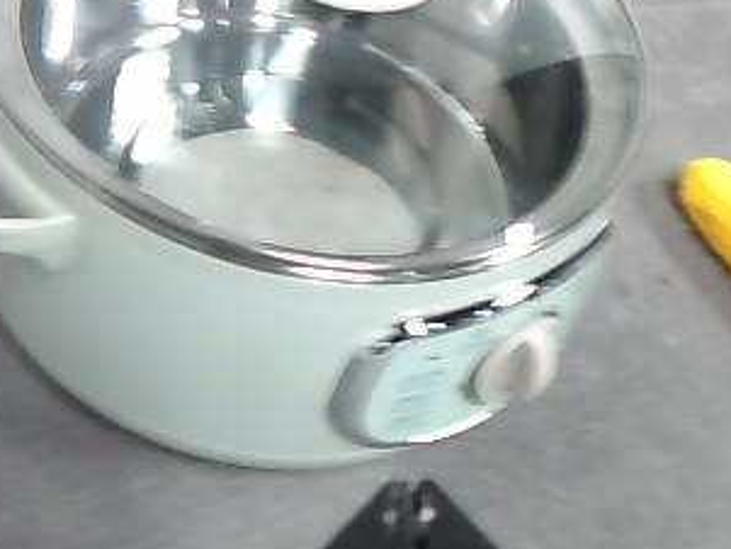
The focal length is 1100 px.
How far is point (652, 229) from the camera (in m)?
0.562
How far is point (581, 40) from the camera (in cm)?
43.9
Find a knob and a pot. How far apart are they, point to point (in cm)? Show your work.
Knob: pixel (518, 368), depth ≈ 37.7 cm
Pot: pixel (297, 105), depth ≈ 50.8 cm
Difference in the image plane ≈ 14.3 cm
Depth difference = 50.8 - 37.7 = 13.1 cm
Distance = √(difference in the image plane² + depth difference²) = √(14.3² + 13.1²) = 19.4 cm
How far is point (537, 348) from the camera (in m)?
0.373
